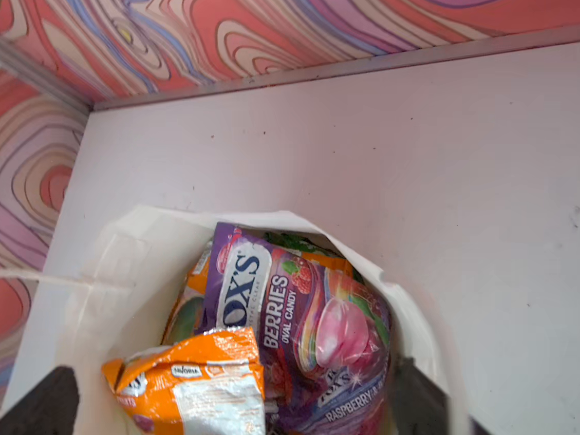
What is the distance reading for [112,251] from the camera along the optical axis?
9.63 inches

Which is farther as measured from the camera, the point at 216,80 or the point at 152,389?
the point at 216,80

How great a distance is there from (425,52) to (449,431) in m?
0.499

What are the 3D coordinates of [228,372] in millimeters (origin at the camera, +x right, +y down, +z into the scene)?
(-37, 84, 205)

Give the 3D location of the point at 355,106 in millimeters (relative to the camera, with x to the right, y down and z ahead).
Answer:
(85, -145, 487)

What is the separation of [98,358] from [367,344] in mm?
191

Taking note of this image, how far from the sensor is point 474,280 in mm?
393

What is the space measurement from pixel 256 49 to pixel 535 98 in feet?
1.168

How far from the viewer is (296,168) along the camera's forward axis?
0.493m

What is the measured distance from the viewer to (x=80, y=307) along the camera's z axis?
232mm

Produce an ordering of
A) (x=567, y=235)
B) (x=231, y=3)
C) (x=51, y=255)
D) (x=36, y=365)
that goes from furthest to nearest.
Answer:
(x=51, y=255) → (x=36, y=365) → (x=231, y=3) → (x=567, y=235)

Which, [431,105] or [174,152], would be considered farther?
[174,152]

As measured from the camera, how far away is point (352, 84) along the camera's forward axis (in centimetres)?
49.8

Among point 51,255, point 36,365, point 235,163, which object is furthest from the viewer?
point 51,255

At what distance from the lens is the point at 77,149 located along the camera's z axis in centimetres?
74.1

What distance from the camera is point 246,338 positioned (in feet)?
0.653

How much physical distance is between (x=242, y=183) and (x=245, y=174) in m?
0.013

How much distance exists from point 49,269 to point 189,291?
0.500m

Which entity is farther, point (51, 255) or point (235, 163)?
point (51, 255)

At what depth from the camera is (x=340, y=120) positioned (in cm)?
49.0

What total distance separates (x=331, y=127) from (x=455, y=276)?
227 mm

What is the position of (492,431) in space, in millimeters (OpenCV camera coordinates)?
(174, 176, 362)

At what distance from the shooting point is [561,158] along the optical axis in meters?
0.397
